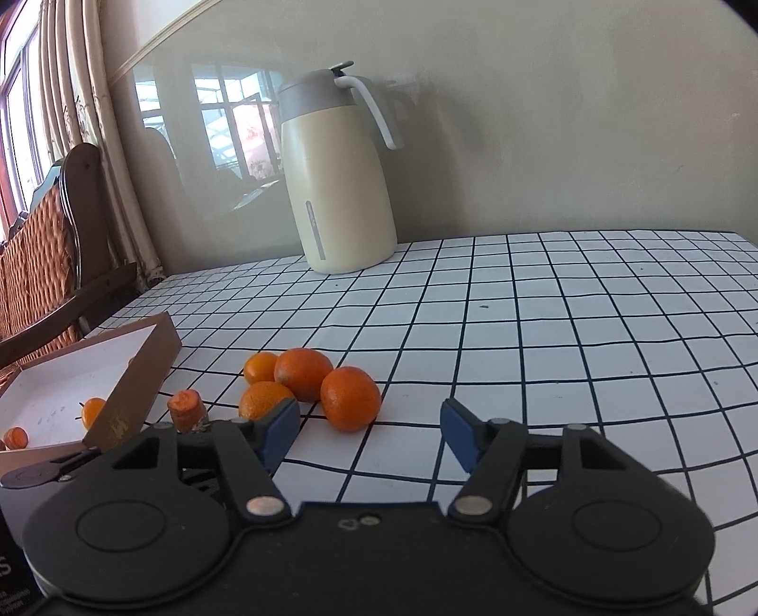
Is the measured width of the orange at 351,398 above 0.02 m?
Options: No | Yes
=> Yes
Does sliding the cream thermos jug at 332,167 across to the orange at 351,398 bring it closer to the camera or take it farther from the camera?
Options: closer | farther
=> closer
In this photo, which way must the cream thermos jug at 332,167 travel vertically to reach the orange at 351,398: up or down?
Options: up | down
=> down
